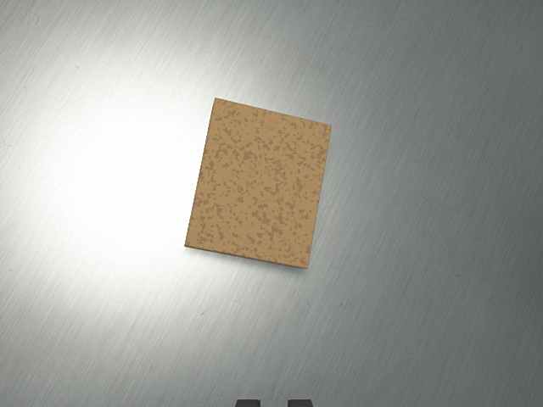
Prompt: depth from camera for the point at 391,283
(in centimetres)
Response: 47.6

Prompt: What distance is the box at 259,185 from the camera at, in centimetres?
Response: 43.3

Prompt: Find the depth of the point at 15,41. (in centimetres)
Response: 43.5

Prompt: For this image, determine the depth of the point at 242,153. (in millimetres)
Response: 433

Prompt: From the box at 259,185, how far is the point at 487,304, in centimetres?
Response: 24.8

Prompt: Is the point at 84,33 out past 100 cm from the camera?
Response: No

